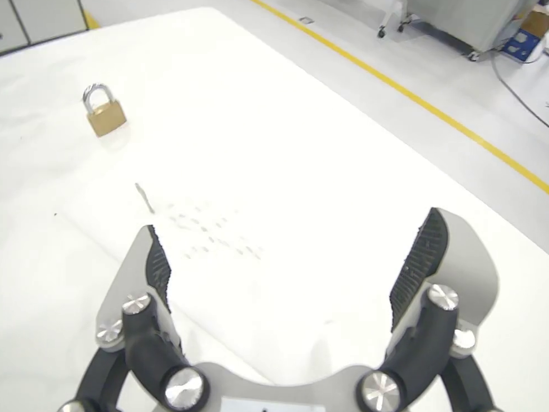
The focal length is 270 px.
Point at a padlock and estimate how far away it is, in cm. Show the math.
Pixel: (105, 118)
Edge pixels: (87, 115), (117, 100)
Size in the image = sqrt((117 - 87)^2 + (115 - 100)^2) = 34 px
Physical size: about 4.2 cm
Depth = focal length * physical size / size in the image = 270 * 4.2 / 34 = 33.4 cm
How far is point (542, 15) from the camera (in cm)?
224.0
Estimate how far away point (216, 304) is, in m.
0.247
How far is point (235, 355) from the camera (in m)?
0.224
